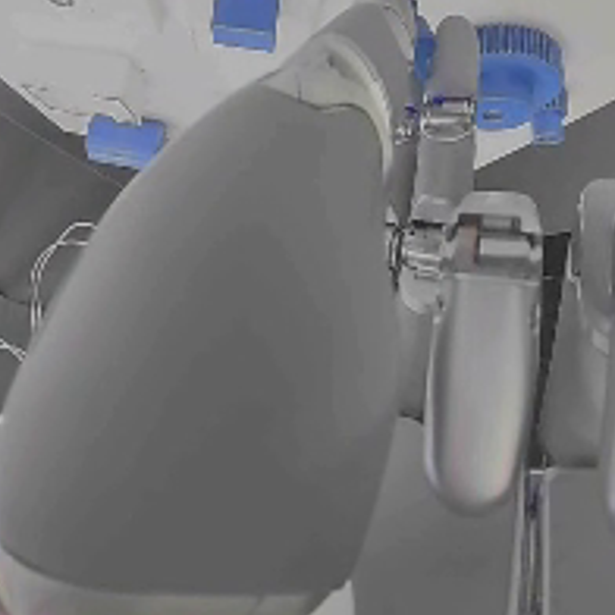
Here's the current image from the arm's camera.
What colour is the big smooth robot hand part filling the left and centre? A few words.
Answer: Dark matte grey
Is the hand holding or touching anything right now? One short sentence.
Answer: I can't see it holding anything, though the fingertips near the top are partly hidden.
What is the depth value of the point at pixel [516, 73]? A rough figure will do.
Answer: approximately 14 centimetres
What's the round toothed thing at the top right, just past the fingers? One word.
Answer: Gear
